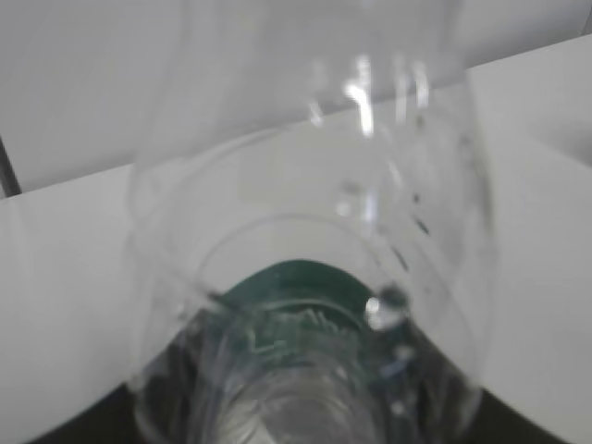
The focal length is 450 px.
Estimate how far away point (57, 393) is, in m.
0.17
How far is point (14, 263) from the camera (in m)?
0.23
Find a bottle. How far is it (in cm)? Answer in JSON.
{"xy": [243, 187], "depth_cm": 29.1}
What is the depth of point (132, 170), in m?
0.30
